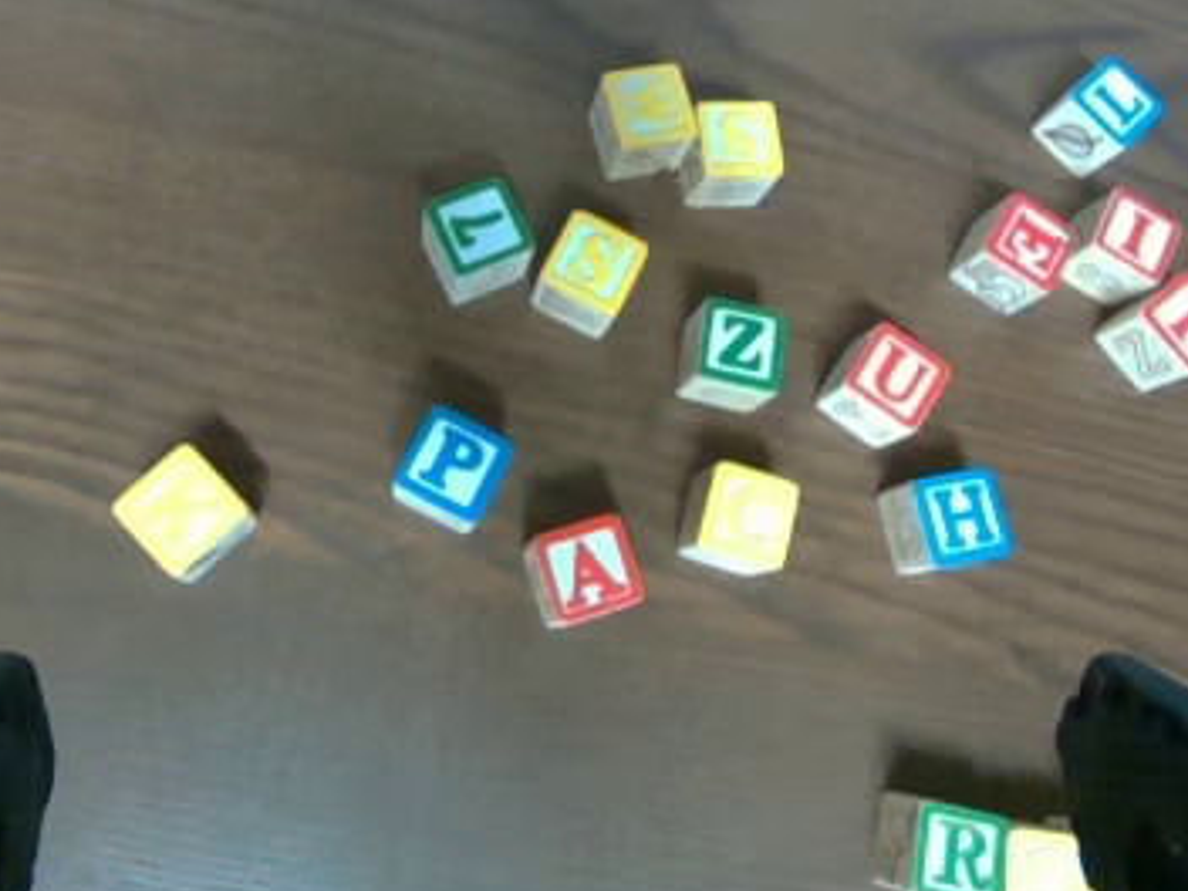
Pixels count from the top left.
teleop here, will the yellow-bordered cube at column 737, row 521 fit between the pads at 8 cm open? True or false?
true
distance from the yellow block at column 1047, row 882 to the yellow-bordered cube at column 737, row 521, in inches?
approx. 5.8 in
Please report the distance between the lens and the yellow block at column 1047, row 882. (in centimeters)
approx. 34.3 cm
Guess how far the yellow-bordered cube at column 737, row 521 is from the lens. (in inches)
approx. 14.3 in
